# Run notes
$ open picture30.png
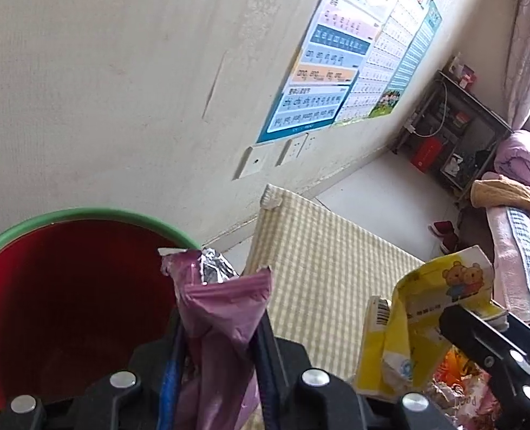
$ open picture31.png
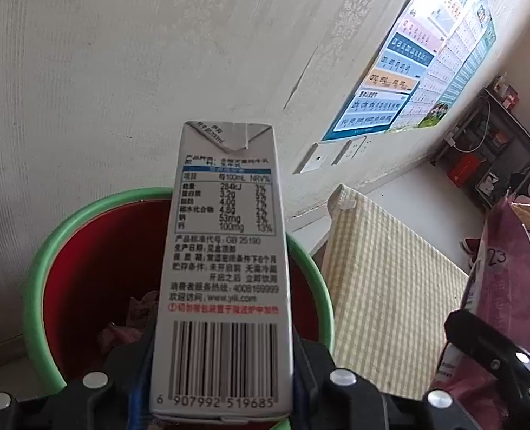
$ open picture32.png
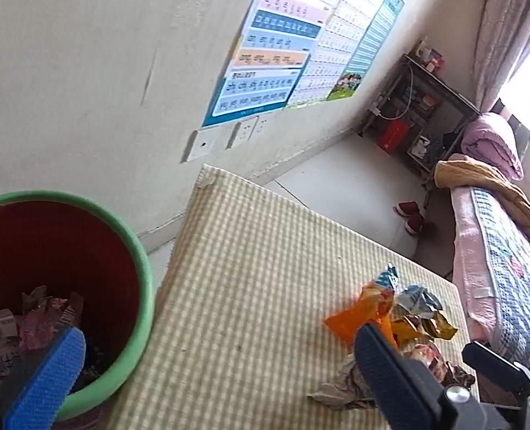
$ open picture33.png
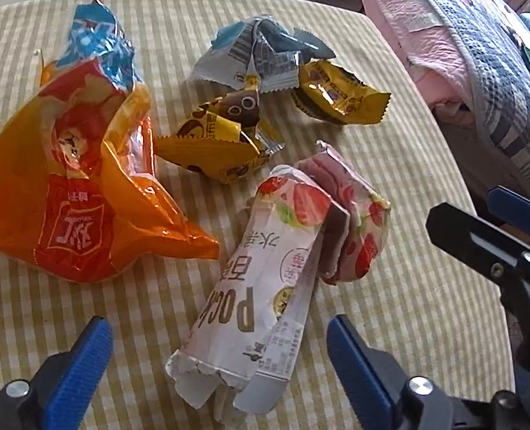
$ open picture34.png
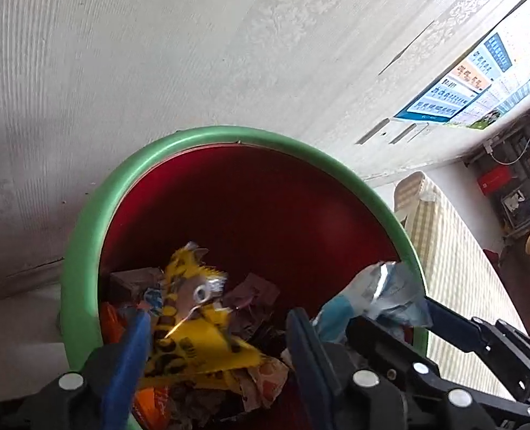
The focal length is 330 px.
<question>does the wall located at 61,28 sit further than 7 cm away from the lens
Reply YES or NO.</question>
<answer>YES.</answer>
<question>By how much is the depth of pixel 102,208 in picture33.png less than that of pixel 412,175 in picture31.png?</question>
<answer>178 cm.</answer>
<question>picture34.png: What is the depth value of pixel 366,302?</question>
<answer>Around 16 cm.</answer>
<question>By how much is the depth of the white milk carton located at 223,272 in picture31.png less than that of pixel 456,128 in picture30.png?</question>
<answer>216 cm.</answer>
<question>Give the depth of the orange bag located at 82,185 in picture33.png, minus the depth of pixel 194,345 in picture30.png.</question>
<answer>2 cm.</answer>
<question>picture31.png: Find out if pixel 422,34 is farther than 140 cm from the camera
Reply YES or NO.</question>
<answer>NO.</answer>
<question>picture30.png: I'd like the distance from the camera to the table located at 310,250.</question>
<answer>Around 43 cm.</answer>
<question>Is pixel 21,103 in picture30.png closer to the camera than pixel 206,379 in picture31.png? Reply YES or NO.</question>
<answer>NO.</answer>
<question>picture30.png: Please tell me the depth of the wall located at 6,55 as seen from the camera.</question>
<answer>Around 20 cm.</answer>
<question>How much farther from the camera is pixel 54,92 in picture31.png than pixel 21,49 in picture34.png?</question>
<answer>8 cm.</answer>
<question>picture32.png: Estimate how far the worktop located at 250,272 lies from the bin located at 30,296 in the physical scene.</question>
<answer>Around 32 cm.</answer>
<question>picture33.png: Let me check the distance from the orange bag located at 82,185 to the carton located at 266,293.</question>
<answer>Around 8 cm.</answer>
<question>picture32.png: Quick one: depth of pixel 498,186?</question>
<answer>Around 132 cm.</answer>
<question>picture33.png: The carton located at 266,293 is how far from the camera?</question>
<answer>Around 11 cm.</answer>
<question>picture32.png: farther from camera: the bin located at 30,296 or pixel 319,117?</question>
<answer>Pixel 319,117.</answer>
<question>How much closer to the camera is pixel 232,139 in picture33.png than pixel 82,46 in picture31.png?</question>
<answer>7 cm.</answer>
